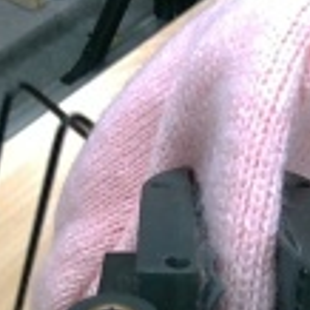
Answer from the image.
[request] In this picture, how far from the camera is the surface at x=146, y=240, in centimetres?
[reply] 8.5
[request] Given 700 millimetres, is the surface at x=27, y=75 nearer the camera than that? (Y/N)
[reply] N
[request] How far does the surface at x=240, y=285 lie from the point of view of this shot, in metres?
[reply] 0.084
